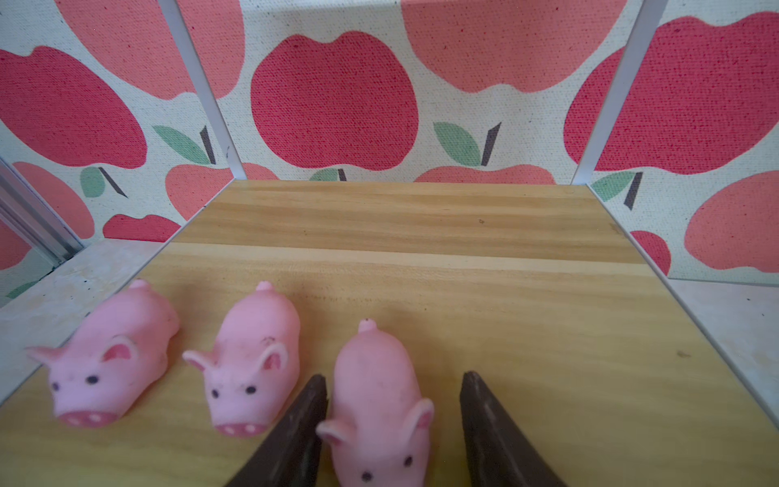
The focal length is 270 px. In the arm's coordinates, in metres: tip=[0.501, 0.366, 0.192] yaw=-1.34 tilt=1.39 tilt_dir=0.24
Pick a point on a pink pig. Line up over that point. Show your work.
Pink pig: pixel (377, 428)
Where the gripper would land: (389, 387)
Gap right in the picture ≈ -0.003 m
Gap up in the picture ≈ -0.016 m
Picture right, in the arm's axes = (cos(yaw), sin(yaw)) = (cos(-1.34), sin(-1.34)) = (0.229, -0.973)
Picture up, in the arm's axes = (-sin(yaw), cos(yaw)) = (0.973, 0.229)
Move = gap right × picture right + gap up × picture up = -0.003 × (0.229, -0.973) + (-0.016) × (0.973, 0.229) = (-0.016, -0.001) m
Goal = tip + move = (0.501, 0.366) + (-0.016, -0.001) = (0.485, 0.365) m
Length of the move = √((-0.016)² + (-0.001)²) = 0.016 m
Lined up to begin with (within 0.02 m)? 0.016 < 0.02, so yes
